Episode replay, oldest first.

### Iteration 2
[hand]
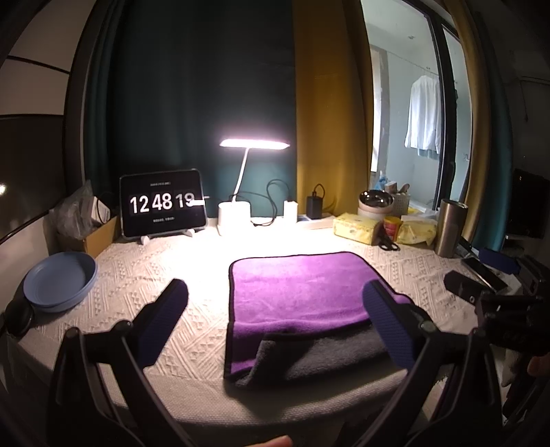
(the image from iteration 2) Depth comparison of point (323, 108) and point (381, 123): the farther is point (381, 123).

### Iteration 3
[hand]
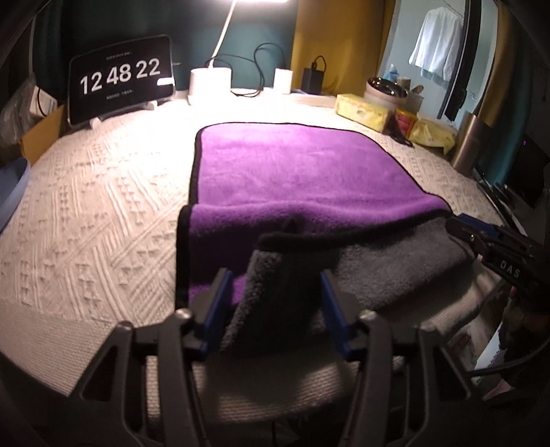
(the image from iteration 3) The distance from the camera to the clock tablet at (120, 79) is 0.273 m.
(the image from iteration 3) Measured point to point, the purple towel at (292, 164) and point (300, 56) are 0.421 m apart.
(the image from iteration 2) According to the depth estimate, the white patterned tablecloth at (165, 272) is 0.377 m from the camera.
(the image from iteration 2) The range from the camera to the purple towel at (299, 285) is 0.367 m.
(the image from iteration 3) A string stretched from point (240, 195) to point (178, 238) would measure 0.076 m.
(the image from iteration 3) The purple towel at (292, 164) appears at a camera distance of 0.228 m.
